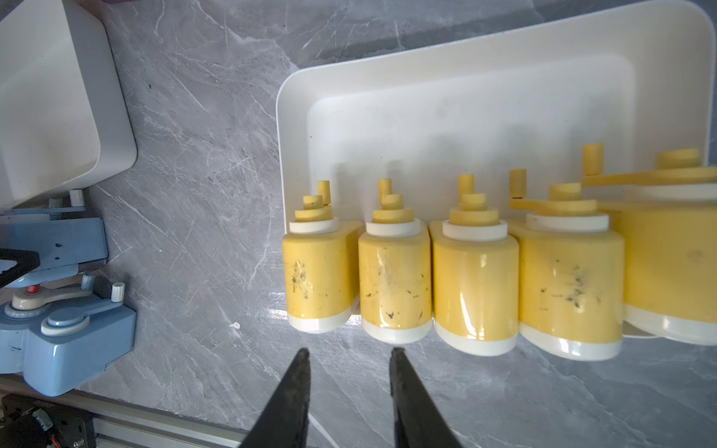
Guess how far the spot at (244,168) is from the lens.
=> Approx. 10.6 in.
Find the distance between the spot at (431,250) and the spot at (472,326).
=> Approx. 1.8 in.
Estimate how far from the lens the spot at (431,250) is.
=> Approx. 6.5 in.
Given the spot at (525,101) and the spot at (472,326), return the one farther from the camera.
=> The spot at (525,101).
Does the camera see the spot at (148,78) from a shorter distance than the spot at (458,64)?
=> No.
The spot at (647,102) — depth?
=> Approx. 6.7 in.
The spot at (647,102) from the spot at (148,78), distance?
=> Approx. 18.2 in.
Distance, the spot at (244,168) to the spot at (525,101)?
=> Approx. 10.3 in.
